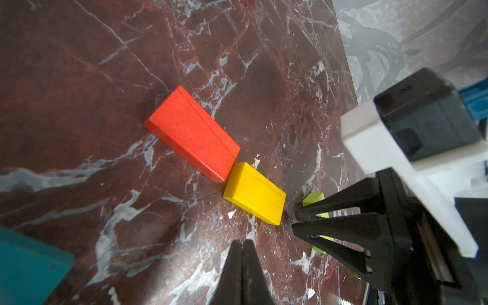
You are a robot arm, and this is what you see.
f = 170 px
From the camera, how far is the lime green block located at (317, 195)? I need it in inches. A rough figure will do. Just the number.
8
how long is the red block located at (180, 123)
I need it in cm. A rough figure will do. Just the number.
6
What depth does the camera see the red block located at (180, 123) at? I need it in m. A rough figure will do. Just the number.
0.10
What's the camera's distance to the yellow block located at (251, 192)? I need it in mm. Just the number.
136
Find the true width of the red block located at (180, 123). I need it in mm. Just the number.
31
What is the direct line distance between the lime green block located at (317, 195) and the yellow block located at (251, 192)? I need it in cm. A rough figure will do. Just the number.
12
